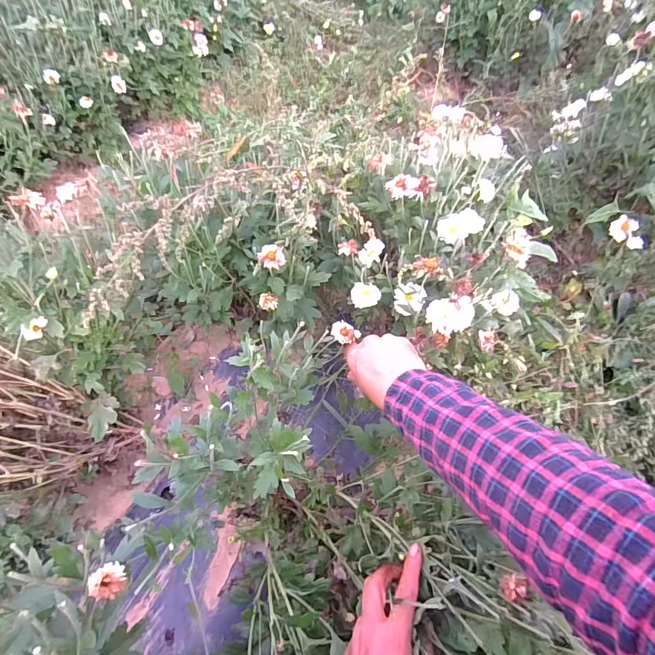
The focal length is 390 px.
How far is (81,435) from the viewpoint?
63.1 cm

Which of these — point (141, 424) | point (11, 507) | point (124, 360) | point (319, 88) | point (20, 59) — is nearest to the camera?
point (11, 507)

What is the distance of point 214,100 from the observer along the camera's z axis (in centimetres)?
144.2

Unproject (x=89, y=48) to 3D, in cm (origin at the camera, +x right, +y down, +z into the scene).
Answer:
(-55.7, -65.2, 92.1)

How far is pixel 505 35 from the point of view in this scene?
48.91 inches

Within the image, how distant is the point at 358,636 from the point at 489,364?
0.376 m

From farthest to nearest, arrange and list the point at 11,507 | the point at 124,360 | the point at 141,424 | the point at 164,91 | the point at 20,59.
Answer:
the point at 164,91 → the point at 20,59 → the point at 141,424 → the point at 124,360 → the point at 11,507

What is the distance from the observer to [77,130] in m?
1.015

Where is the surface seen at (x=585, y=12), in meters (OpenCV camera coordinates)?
(0.761, -0.930, 1.164)

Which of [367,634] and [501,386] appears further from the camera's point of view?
[501,386]

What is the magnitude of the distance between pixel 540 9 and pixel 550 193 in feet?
2.302

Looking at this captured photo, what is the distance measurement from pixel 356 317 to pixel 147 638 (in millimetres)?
593

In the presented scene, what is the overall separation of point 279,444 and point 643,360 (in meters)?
0.732

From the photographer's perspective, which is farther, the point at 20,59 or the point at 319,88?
the point at 319,88

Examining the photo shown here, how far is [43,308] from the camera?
527mm

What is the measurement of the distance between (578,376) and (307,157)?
21.79 inches

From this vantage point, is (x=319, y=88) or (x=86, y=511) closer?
(x=86, y=511)

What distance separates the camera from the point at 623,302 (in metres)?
0.896

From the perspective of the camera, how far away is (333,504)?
494 mm

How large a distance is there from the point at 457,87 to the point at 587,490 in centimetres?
165.8

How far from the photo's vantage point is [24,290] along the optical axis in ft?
1.665

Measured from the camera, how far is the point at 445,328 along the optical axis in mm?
434

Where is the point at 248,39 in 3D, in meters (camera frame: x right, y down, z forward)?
(-0.317, -1.164, 1.591)
